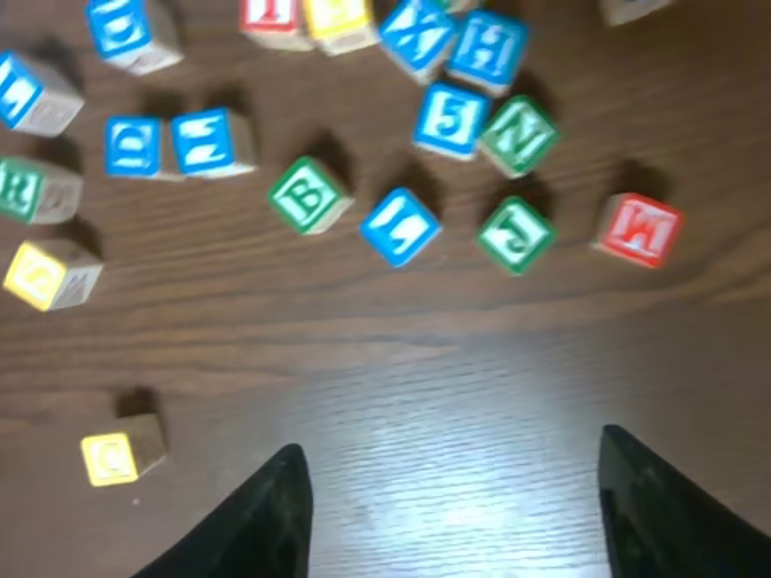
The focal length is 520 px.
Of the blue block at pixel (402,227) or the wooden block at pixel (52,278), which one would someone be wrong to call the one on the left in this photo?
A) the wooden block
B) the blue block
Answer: B
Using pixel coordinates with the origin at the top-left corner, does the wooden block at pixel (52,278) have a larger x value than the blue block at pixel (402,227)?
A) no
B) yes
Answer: A
